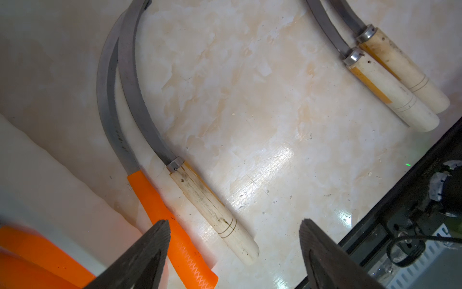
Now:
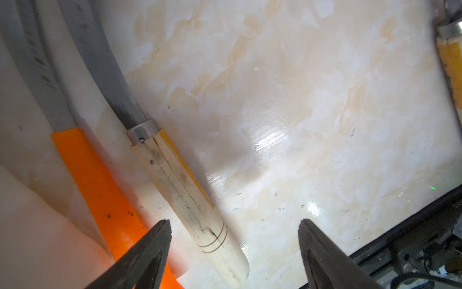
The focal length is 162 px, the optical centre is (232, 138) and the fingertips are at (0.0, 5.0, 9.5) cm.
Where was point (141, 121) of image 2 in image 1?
[173, 159]
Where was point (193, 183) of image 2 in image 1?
[208, 190]
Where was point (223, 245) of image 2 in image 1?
[234, 230]
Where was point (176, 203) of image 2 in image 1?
[199, 204]
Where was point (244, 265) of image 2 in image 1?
[254, 246]
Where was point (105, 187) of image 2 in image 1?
[157, 202]
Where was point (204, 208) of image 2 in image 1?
[217, 205]
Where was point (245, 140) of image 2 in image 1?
[237, 157]
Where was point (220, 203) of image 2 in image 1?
[229, 204]
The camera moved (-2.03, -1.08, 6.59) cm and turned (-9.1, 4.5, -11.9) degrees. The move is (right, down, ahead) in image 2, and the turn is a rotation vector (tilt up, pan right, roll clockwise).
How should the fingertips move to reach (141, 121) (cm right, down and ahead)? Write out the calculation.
In image 1: (173, 159)
Lens distortion: small
Corrected for the turn = (173, 159) rotated by (9.1, -4.5, 11.9) degrees = (158, 119)
Disparity in x = 158 - 141 = 17 px
Pixels from centre = 158 - 232 = -74 px
Depth = (focal length * move right - pixels from centre * move ahead) / disparity = (162 * (-2.03) - (-74) * 6.59) / 17 = (-328.86 - (-487.66)) / 17 = 158.8 / 17 = 9.3 cm
Right of the camera = (x - centre x) * depth / focal length = (141 - 232) * 9.3 / 162 = -5.2 cm
Down from the camera = (y - centre y) * depth / focal length = (121 - 138) * 9.3 / 162 = -1.0 cm
Offset = (right, down, depth) - fingertips = (-5.2, -1.0, 9.3) - (0.0, 5.0, 9.5) = (-5.2, -6.0, -0.2) cm
Between the fingers? no
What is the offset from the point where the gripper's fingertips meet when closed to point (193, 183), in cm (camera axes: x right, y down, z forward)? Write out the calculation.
In image 1: (208, 190)
Lens distortion: small
Corrected for the turn = (208, 190) rotated by (9.1, -4.5, 11.9) degrees = (188, 156)
Disparity in y = 156 - 183 = -27 px
Pixels from centre = 156 - 138 = 18 px
Depth = (focal length * move down - pixels from centre * move ahead) / disparity = (162 * (-1.08) - 18 * 6.59) / (-27) = (-174.96 - 118.62) / (-27) = -293.58 / (-27) = 10.9 cm
Right of the camera = (x - centre x) * depth / focal length = (193 - 232) * 10.9 / 162 = -2.6 cm
Down from the camera = (y - centre y) * depth / focal length = (183 - 138) * 10.9 / 162 = 3.0 cm
Offset = (right, down, depth) - fingertips = (-2.6, 3.0, 10.9) - (0.0, 5.0, 9.5) = (-2.6, -2.0, 1.4) cm
Between the fingers? no
